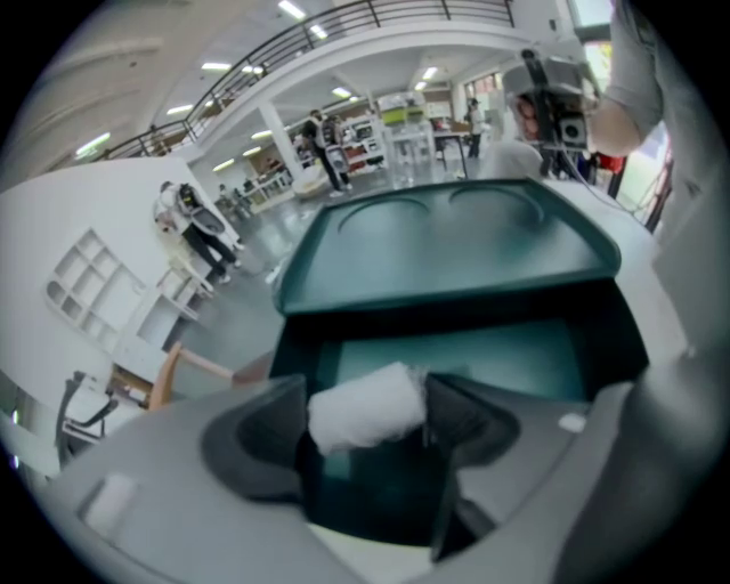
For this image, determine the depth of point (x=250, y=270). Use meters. The depth is 1.993m.
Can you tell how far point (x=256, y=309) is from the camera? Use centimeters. Maybe 143.8cm.
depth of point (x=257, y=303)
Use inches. About 58.6in.
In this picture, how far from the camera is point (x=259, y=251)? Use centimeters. It's about 230.9cm away.
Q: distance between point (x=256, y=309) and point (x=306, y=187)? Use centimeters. ~317.3cm
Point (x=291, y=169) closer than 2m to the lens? no
